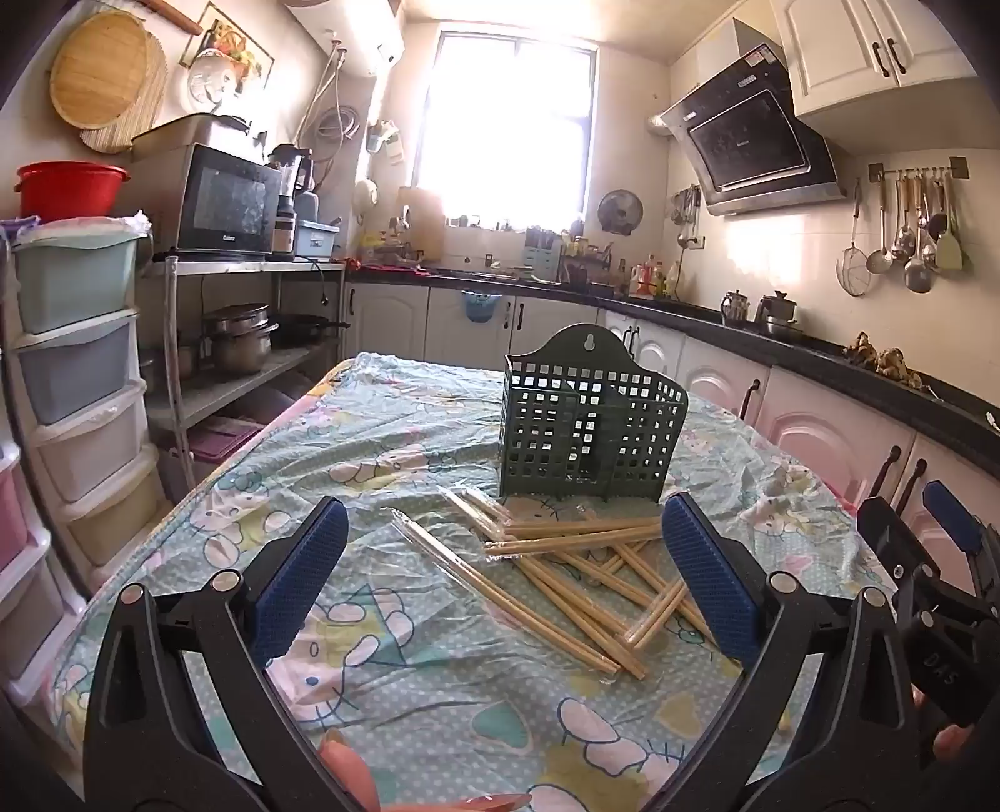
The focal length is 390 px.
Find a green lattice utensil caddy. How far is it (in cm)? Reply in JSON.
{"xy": [592, 424], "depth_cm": 35.7}
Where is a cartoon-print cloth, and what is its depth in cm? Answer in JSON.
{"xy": [453, 703], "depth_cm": 15.0}
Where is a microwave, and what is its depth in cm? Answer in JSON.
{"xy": [206, 201], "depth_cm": 62.2}
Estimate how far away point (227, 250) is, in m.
0.754
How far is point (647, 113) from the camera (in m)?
1.985
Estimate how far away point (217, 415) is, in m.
1.037
